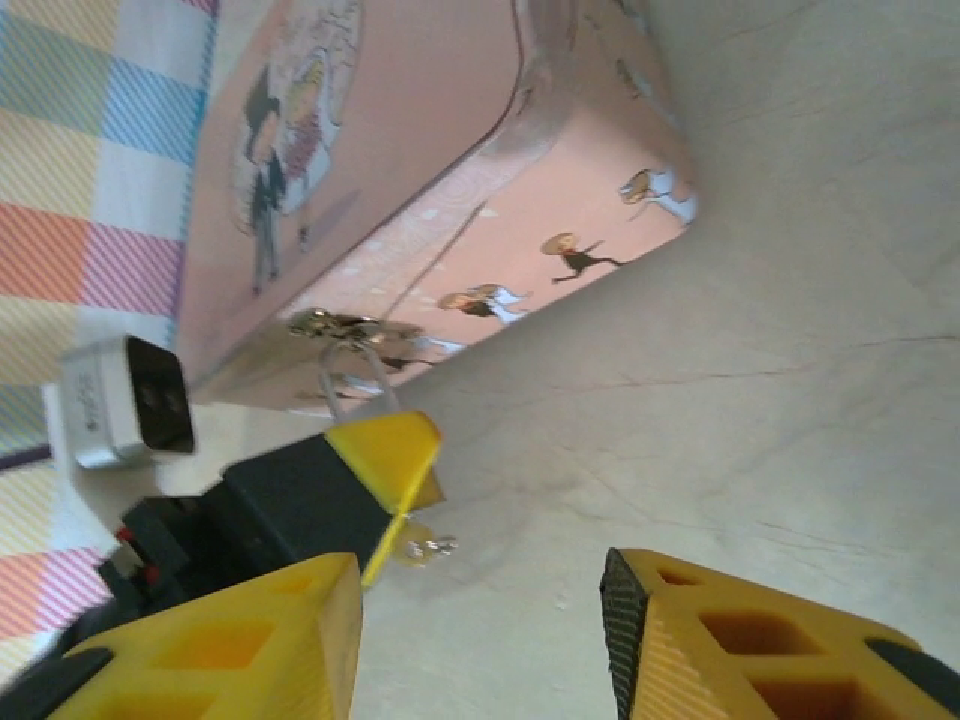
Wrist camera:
[request] how far sideways is the padlock at <360, 383> from the tool tip
A) 0.058 m right
B) 0.058 m left
[reply] B
[request] Along the gripper's pointing direction, how far is the fingertip plane from the padlock at <360, 383>?
A) 0.366 m
B) 0.711 m
C) 0.188 m
[reply] C
